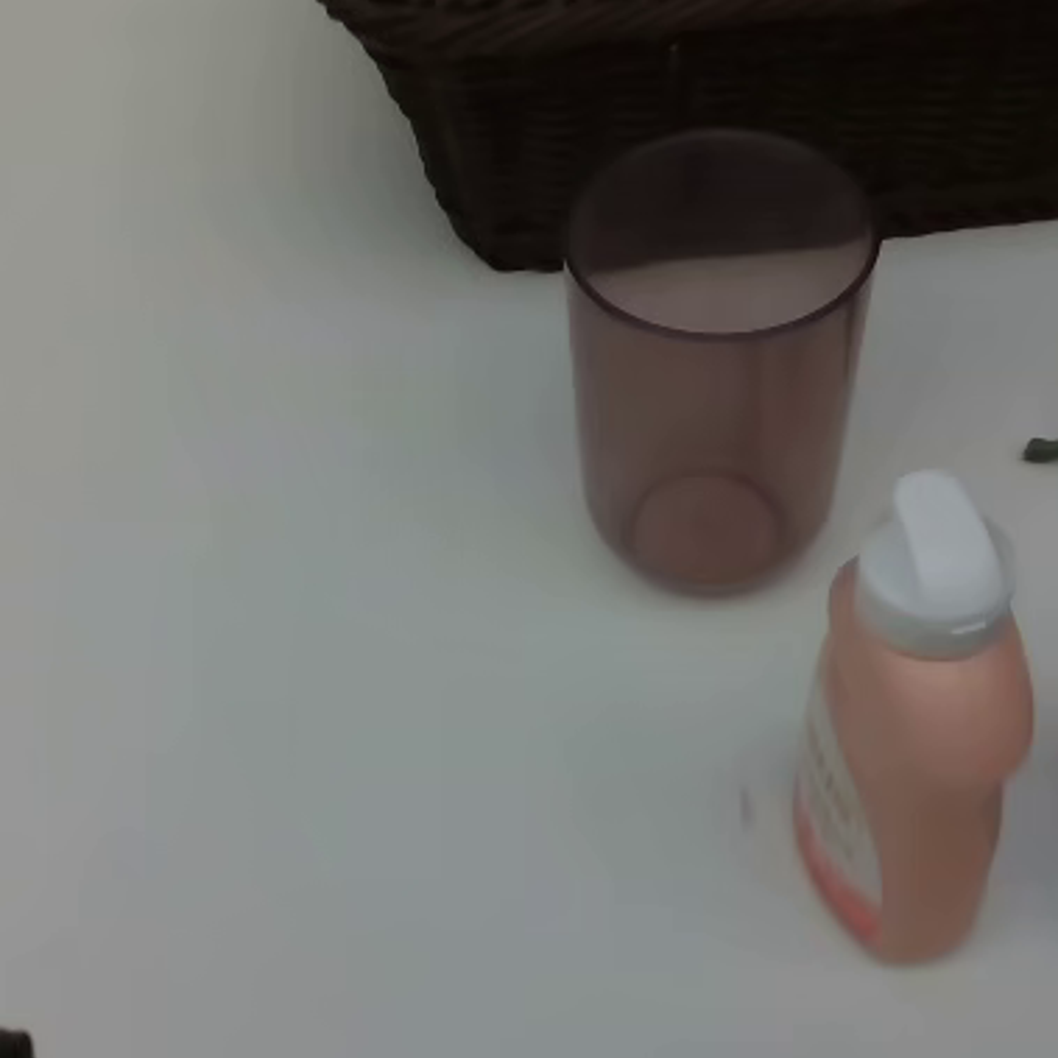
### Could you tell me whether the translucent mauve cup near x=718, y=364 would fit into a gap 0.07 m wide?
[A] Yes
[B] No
[A]

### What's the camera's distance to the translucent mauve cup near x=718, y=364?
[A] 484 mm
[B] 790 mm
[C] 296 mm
[C]

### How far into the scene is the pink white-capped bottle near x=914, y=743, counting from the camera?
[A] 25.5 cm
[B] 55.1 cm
[A]

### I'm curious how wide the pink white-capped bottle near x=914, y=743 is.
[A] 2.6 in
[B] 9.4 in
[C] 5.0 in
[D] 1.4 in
[D]

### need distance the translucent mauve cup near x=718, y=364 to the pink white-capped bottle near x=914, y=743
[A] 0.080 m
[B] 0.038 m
[A]

